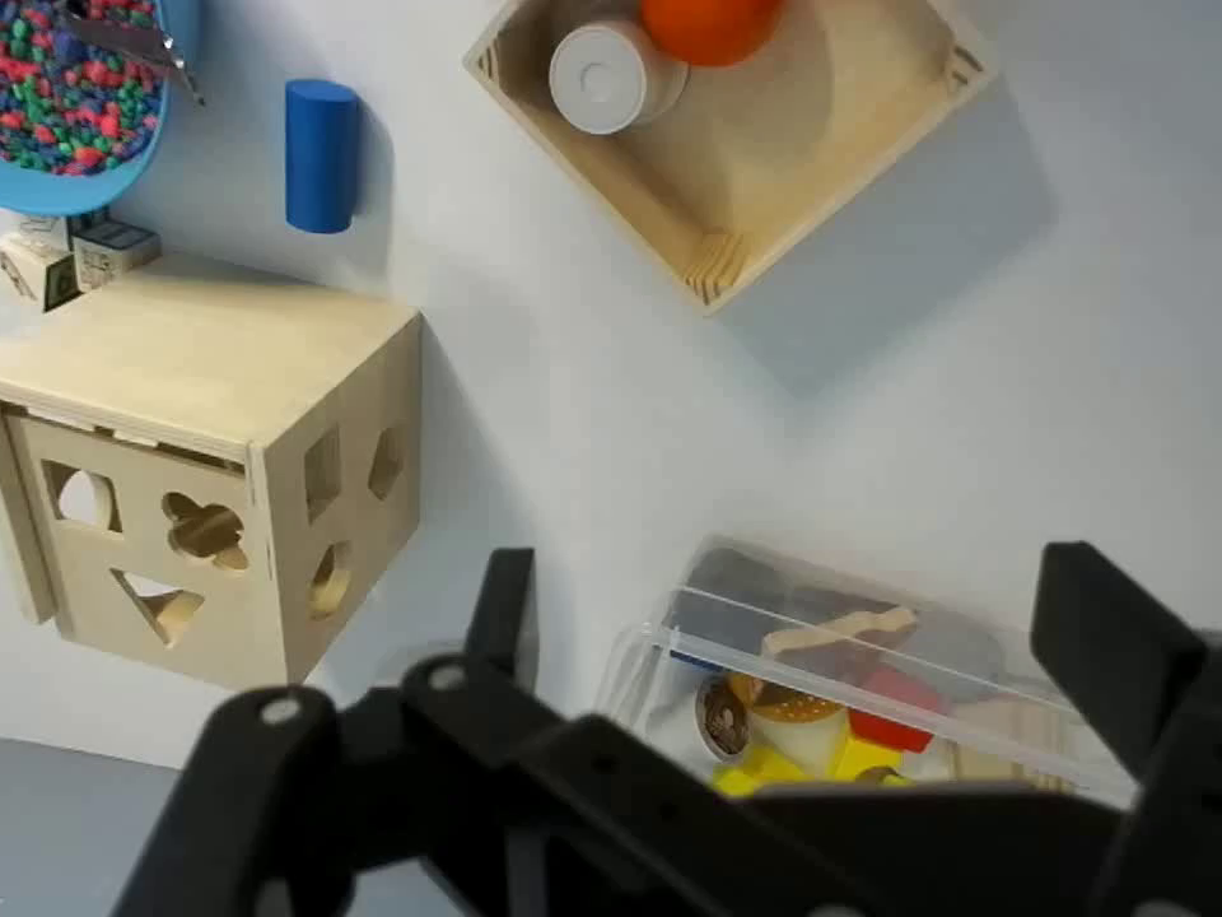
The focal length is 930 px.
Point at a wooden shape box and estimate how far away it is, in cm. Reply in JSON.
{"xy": [206, 396], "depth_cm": 37.6}
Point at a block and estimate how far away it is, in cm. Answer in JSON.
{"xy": [36, 265], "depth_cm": 47.6}
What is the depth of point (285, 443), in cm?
36.7
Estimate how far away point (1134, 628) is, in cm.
12.9
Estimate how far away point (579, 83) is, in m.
0.34
